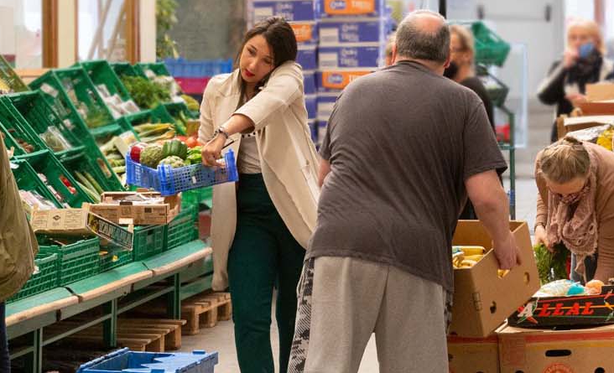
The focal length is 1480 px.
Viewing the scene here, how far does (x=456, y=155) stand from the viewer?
202 inches

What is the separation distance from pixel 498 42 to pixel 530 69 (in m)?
8.10

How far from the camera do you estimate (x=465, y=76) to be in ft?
27.2

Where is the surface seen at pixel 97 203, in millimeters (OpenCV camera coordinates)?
(-1214, 97, 8611)

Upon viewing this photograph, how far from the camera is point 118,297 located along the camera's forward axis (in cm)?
815

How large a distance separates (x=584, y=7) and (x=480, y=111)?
85.5 ft

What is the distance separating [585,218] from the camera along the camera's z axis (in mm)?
6393

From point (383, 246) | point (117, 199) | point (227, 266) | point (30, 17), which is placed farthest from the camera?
point (30, 17)

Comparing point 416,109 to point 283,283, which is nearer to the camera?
point 416,109

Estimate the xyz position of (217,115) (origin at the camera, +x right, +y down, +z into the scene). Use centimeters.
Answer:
(-39, -31, 643)

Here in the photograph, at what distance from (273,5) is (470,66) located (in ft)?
14.0

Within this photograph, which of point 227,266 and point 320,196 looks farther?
point 227,266

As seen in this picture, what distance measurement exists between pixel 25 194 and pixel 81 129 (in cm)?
122

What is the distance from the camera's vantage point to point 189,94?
1441 cm

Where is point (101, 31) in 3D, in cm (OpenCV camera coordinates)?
(-181, -137, 1302)

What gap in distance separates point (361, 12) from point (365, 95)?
679 centimetres

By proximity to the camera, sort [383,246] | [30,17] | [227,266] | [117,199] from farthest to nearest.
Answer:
[30,17] > [117,199] > [227,266] > [383,246]

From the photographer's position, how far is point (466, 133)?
5118 mm

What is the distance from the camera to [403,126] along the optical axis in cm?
509

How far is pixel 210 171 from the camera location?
6406 millimetres

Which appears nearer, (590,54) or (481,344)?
(481,344)

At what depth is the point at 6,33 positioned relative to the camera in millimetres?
11085

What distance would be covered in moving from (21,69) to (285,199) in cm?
532
